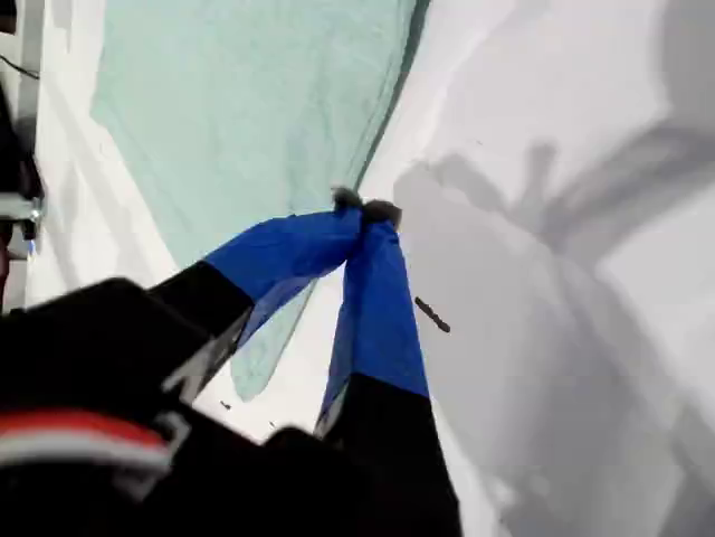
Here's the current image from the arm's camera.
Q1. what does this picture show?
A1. a black gripper with blue fingers reaches over a white surface with a pale green cloth lying on it, and shadows fall to the right.

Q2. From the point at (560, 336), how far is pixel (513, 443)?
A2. about 43 mm

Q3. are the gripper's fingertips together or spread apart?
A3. the fingertips are together, or very nearly so.

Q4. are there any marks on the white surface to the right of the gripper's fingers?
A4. yes, there's a short dark line on it just beside the fingers.

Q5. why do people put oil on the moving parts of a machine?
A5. oil cuts down friction, so the parts move smoothly and wear out more slowly.

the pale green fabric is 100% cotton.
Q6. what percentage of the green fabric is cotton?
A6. 100%

